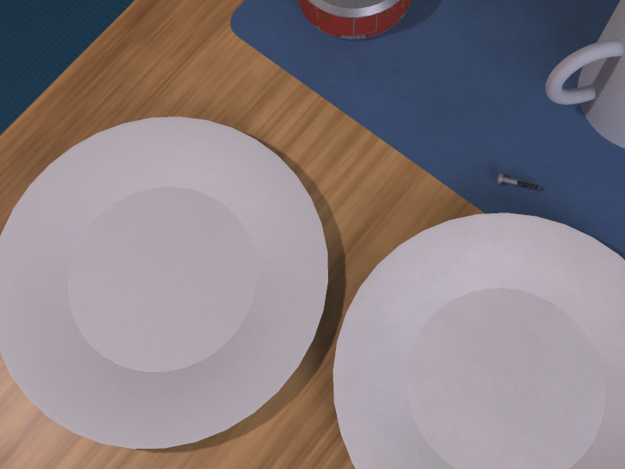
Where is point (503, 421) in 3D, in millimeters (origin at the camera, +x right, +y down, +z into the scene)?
(114, 111, 441)

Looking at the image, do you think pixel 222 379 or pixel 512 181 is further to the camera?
pixel 512 181

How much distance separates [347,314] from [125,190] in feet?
0.570

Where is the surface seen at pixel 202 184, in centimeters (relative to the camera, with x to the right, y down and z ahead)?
(-7.4, -3.3, 49.7)

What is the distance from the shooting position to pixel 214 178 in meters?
0.495

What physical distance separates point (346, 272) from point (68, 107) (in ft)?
0.761

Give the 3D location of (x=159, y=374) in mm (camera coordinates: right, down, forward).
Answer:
(-95, 87, 461)

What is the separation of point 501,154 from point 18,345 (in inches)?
13.23

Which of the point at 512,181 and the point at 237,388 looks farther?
the point at 512,181

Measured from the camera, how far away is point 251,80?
0.525m

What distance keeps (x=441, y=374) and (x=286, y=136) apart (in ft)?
0.623

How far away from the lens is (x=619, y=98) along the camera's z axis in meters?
0.455

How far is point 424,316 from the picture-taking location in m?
0.462

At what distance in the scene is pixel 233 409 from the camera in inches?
17.39

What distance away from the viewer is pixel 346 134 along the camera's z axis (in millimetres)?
508

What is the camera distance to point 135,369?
463 millimetres

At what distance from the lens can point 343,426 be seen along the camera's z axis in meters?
0.430

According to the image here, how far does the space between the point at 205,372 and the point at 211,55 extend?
0.228 meters

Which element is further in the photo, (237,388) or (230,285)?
(230,285)

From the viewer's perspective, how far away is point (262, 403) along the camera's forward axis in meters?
0.441

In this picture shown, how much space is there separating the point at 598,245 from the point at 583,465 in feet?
0.428
